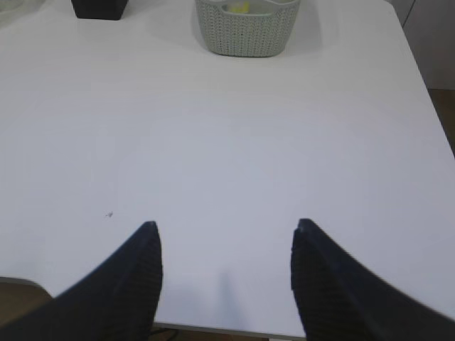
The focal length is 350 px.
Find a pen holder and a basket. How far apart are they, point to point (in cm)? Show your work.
Pen holder: pixel (112, 13), depth ≈ 58.2 cm
Basket: pixel (237, 35), depth ≈ 49.8 cm
Difference across the image ≈ 21.4 cm
Depth difference = 58.2 − 49.8 = 8.4 cm
Straight-line distance = √(difference across the image² + depth difference²) = √(21.4² + 8.4²) = 23.0 cm
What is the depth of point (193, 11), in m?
0.61
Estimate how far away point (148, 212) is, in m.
0.37
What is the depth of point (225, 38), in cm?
50.5
